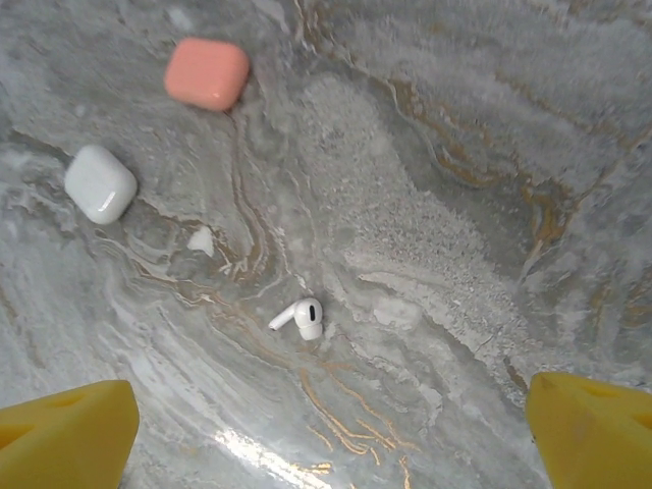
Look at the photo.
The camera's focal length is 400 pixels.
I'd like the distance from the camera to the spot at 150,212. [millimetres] The spot at 150,212 sits about 278 mm away.
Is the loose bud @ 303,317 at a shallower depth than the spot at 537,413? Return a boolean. False
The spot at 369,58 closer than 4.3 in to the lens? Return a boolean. False
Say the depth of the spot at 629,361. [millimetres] Looks like 164 mm.
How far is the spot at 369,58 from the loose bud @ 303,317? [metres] Somewhere around 0.155 m.
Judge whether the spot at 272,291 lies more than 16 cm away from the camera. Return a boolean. True
